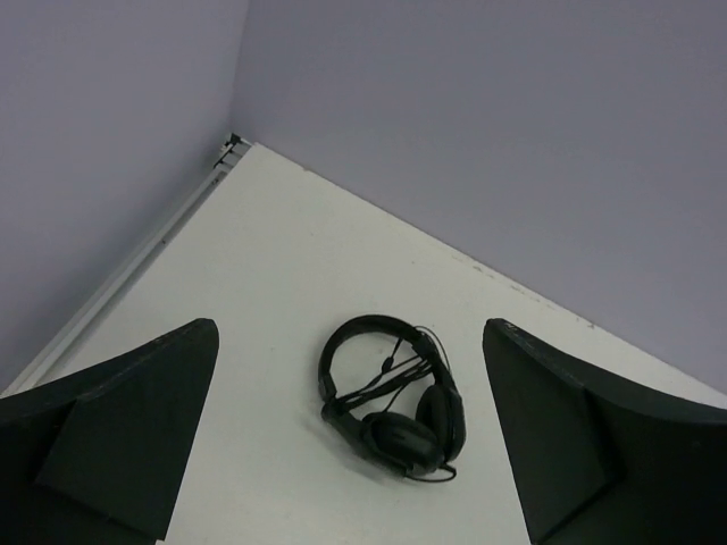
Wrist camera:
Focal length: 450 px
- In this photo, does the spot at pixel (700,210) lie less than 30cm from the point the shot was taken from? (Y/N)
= N
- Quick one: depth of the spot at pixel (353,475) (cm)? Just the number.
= 48.6
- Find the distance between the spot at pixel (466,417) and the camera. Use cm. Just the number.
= 57.3
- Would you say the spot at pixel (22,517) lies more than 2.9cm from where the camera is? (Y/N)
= Y
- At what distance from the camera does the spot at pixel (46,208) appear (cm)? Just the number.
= 35.1
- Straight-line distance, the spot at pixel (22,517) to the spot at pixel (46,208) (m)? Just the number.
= 0.360
